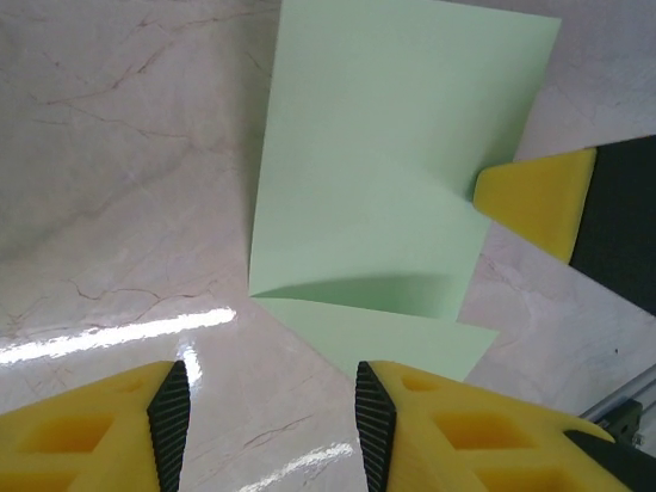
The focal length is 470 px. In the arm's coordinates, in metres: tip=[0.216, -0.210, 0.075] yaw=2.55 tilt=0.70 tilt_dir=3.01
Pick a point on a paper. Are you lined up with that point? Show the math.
Paper: at (402, 94)
Spot straight below the gripper: (147, 298)
Gap right in the picture ~ 0.075 m
Gap up in the picture ~ 0.060 m
Picture right, in the arm's axes = (cos(yaw), sin(yaw)) = (cos(2.55), sin(2.55)) = (-0.830, 0.558)
Picture up, in the arm's axes = (-sin(yaw), cos(yaw)) = (-0.558, -0.830)
Move = gap right * picture right + gap up * picture up = 0.075 * (-0.830, 0.558) + 0.060 * (-0.558, -0.830) = (-0.096, -0.008) m
New position = tip + move = (0.216, -0.210) + (-0.096, -0.008) = (0.120, -0.218) m
Distance to move = sqrt((-0.096)**2 + (-0.008)**2) = 0.096 m
Lined up (within 0.02 m)? 0.096 >= 0.02, so no
